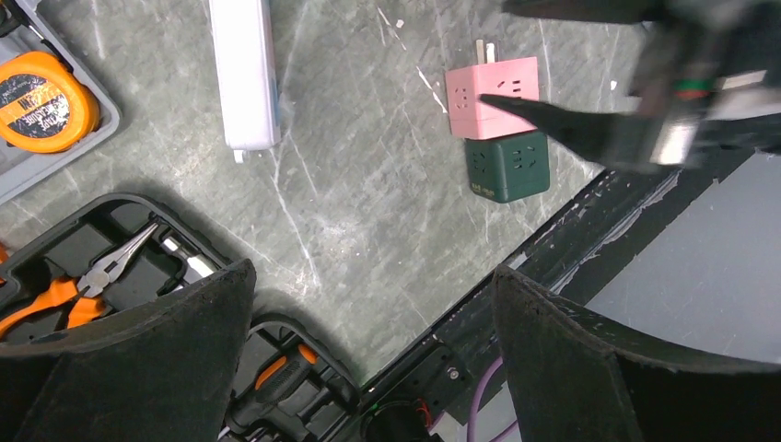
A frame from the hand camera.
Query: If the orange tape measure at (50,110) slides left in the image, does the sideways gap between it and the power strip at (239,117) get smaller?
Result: no
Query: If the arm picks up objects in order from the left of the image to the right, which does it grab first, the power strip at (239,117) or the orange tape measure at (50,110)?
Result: the orange tape measure
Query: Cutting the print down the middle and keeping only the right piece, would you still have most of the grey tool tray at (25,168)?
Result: no
